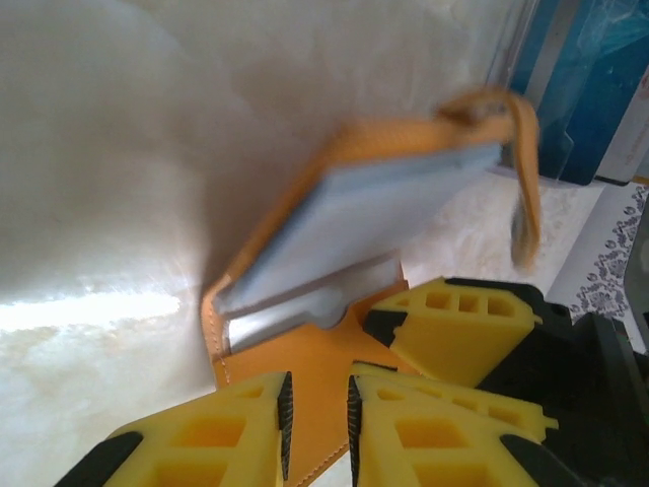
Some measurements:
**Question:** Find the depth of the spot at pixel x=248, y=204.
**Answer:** 0.125 m

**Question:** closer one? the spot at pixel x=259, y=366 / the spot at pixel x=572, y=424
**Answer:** the spot at pixel x=572, y=424

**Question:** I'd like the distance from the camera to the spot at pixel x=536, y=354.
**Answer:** 0.152 m

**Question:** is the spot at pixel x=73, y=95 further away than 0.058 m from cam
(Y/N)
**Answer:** Y

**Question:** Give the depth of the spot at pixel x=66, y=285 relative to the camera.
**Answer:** 0.095 m

